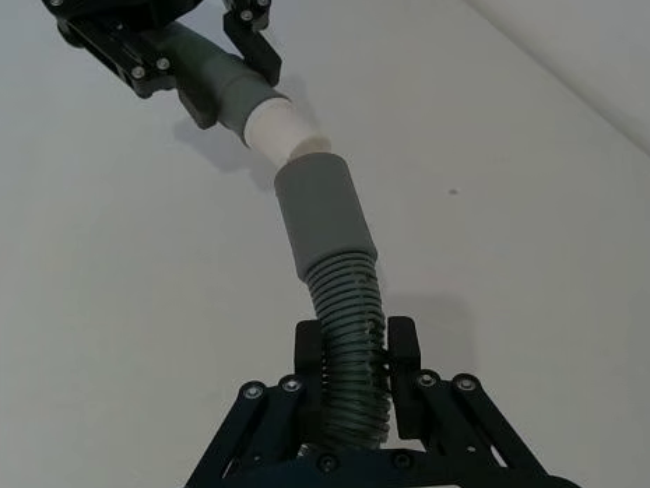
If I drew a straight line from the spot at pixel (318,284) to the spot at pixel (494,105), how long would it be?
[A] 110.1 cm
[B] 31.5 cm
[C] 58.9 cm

B

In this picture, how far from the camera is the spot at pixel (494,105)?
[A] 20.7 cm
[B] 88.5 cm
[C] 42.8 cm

C

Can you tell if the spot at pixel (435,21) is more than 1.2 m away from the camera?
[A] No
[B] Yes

A

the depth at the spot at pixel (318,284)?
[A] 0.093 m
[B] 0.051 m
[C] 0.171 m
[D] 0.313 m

C

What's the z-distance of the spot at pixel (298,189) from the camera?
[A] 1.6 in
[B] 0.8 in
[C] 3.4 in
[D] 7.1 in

D

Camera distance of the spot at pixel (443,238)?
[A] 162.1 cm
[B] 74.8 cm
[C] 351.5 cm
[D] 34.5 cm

D

